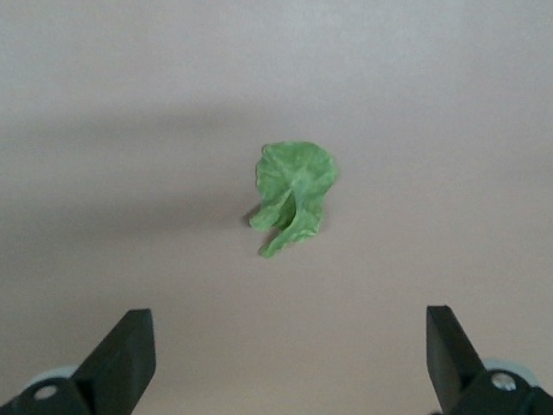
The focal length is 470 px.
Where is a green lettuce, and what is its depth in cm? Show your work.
Position in the image: (296, 172)
Opposite edges: (287, 245), (301, 142)
Apparent size = √((301 - 287)² + (245 - 142)²) = 104 px
True size ≈ 11.6 cm
Distance from the camera = focal length · true size / apparent size = 470 · 11.6 / 104 = 52.4 cm
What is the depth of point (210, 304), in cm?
53.0
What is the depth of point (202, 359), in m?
0.541
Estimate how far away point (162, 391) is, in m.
0.541
